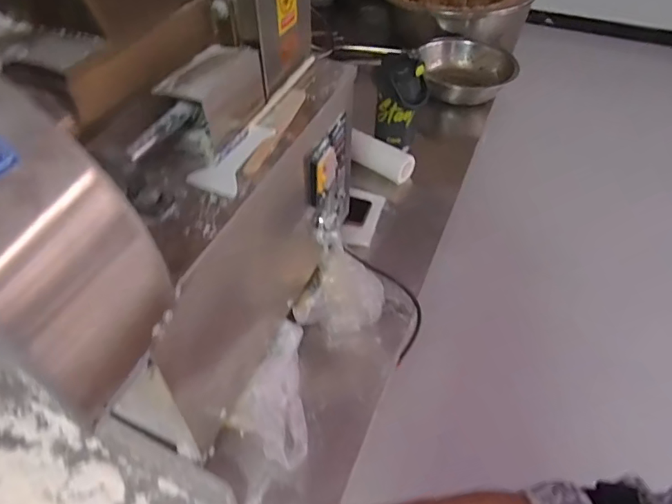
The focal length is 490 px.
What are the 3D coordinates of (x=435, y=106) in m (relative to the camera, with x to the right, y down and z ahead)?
(0.279, -0.411, 1.392)

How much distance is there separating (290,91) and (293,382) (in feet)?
1.439

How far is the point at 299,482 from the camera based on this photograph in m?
0.694

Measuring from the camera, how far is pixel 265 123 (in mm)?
635

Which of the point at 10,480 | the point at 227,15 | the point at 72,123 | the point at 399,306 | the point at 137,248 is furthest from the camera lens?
the point at 399,306

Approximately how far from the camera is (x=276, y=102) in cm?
67.1

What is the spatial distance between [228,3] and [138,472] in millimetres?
627

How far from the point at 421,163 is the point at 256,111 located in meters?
0.820

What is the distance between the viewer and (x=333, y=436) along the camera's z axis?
72.8 cm

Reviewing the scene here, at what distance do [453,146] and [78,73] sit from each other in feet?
3.837

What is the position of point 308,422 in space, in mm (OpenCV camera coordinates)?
(-41, 254, 743)

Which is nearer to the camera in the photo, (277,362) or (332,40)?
(277,362)

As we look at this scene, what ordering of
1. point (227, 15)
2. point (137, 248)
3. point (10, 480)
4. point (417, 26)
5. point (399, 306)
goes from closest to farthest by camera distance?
point (137, 248)
point (227, 15)
point (10, 480)
point (399, 306)
point (417, 26)

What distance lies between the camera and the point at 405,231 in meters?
1.022

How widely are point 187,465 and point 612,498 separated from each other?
0.525 meters

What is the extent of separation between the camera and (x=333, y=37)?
1.638 metres

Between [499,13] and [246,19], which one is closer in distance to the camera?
[246,19]

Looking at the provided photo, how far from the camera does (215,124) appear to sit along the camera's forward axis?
24.31 inches

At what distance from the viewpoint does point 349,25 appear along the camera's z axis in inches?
86.05

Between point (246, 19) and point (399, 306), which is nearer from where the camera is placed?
point (246, 19)

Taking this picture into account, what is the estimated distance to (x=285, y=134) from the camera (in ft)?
1.997

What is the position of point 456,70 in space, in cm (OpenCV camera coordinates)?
(36.2, -54.8, 148.7)

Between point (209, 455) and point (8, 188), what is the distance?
0.506 meters
